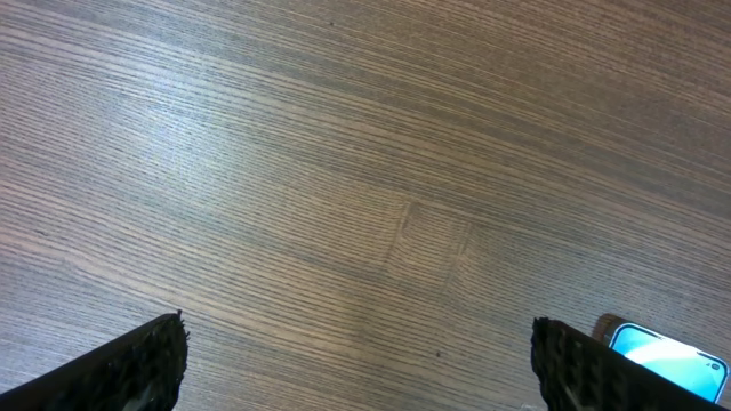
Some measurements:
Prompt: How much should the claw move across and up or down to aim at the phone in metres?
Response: right by 0.190; down by 0.104

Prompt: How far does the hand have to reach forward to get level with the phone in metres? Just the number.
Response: 0.077

